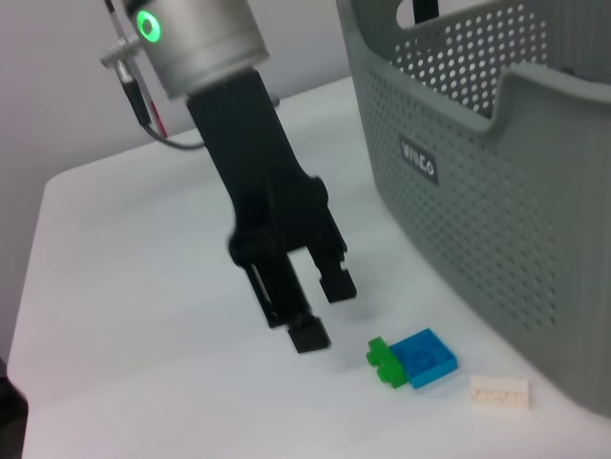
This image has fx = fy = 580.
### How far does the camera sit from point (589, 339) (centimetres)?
27.7

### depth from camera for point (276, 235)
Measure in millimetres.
313

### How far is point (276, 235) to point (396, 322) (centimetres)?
13.3

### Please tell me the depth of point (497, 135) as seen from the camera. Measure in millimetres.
269

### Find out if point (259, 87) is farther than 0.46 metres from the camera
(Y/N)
N

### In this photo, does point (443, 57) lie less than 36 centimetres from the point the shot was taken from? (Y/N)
N

